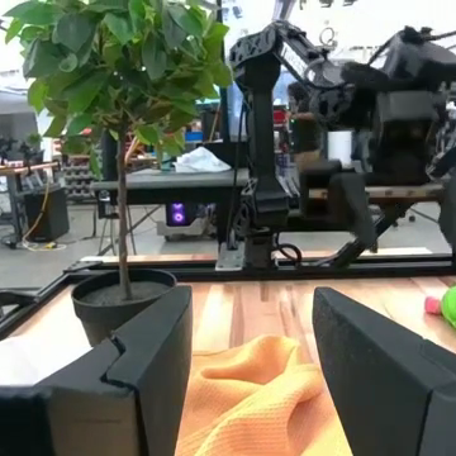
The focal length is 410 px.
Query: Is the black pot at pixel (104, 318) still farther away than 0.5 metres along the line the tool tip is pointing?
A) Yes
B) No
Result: B)
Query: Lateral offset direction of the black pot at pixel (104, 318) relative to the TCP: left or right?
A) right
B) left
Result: B)
